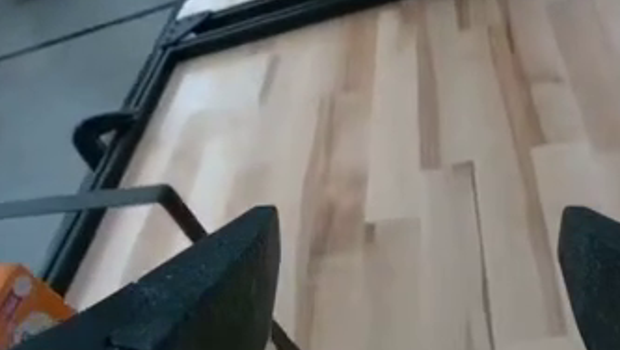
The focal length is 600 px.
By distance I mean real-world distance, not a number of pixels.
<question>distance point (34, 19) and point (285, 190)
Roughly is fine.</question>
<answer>Approx. 385 cm</answer>
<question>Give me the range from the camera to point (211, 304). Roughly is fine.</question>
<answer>Approx. 7 cm</answer>
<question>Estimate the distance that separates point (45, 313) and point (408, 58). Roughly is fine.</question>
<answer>Approx. 40 cm</answer>
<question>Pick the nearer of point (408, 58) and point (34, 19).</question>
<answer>Point (408, 58)</answer>
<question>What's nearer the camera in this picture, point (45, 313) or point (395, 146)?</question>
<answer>Point (45, 313)</answer>
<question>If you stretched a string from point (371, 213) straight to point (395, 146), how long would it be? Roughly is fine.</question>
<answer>Approx. 7 cm</answer>
